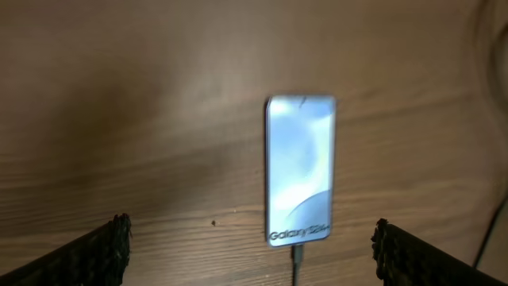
Relative to the end effector, the phone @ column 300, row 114 falls on the right.
The fingertips would draw even with the phone after a forward move of 179mm.
